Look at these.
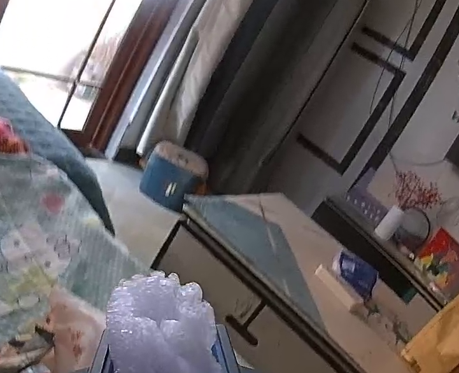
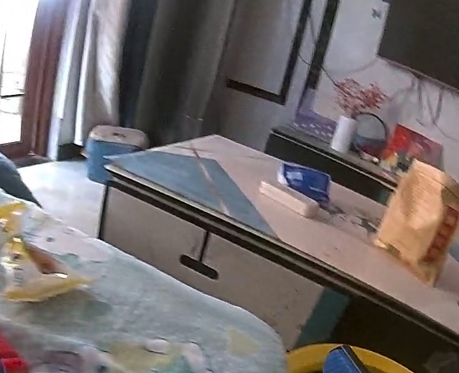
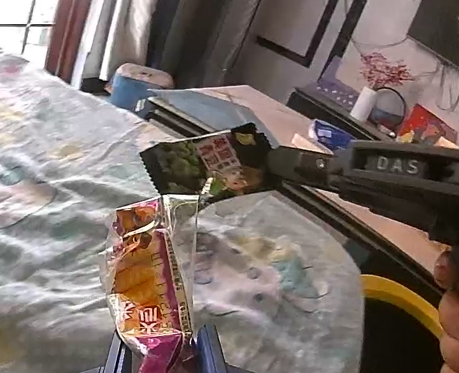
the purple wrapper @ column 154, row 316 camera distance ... 0.10 meters
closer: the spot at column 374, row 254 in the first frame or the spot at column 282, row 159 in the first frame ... the spot at column 374, row 254 in the first frame
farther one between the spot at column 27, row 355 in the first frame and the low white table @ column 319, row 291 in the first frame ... the low white table @ column 319, row 291 in the first frame
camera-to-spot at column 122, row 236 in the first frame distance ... 1.56 meters
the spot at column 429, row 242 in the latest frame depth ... 0.94 meters
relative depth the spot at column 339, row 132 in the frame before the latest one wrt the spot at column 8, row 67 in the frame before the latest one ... 0.39 meters
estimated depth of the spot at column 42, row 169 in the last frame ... 0.26 meters
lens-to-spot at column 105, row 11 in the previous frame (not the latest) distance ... 1.75 meters
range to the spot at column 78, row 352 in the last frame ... 0.15 meters
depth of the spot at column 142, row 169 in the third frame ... 0.33 meters
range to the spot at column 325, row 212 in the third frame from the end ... 2.09 meters
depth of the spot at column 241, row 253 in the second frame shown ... 0.87 meters
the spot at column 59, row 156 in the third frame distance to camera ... 0.29 meters
